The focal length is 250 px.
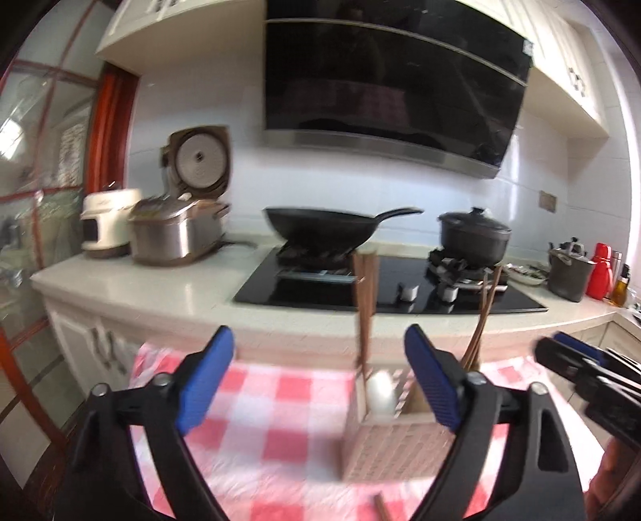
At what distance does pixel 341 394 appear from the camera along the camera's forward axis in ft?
1.173

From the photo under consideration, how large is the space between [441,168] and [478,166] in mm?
158

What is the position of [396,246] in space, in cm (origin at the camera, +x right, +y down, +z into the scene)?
(29.7, -6.6, 92.7)

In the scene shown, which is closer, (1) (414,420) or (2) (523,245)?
(1) (414,420)

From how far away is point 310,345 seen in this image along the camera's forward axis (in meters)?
0.374

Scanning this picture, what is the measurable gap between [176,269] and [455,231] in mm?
759

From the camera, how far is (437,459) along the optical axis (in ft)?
0.584

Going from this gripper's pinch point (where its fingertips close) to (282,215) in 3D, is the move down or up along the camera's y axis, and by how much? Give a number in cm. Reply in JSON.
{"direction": "up", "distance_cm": 14.1}

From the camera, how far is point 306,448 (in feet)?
0.835

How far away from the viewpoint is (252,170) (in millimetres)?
866

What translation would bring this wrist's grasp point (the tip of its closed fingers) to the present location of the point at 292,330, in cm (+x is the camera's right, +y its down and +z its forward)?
(-4.1, 6.8, 24.1)

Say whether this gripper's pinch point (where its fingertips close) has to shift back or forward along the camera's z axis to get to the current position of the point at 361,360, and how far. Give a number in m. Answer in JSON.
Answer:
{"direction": "forward", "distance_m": 0.083}

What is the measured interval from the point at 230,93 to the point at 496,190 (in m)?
1.209

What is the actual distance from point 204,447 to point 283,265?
1.391 ft

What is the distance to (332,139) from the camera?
2.455ft

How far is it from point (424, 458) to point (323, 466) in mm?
124

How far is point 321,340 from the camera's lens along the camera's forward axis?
14.60 inches

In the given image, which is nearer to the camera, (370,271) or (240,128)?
(370,271)

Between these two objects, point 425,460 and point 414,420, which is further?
point 425,460

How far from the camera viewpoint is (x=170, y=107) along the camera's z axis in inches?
30.34

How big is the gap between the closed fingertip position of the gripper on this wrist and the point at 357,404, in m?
0.098

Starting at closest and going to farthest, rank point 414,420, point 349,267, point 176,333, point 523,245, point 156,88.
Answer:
point 414,420 < point 176,333 < point 349,267 < point 156,88 < point 523,245

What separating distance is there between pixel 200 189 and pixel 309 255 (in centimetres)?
52.9

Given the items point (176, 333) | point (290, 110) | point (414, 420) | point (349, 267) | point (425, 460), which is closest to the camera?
point (414, 420)

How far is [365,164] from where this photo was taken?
0.859 metres

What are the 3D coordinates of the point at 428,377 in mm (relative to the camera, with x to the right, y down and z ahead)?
(44, 46, 86)

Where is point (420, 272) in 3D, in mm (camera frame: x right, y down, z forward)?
(307, 26, 708)
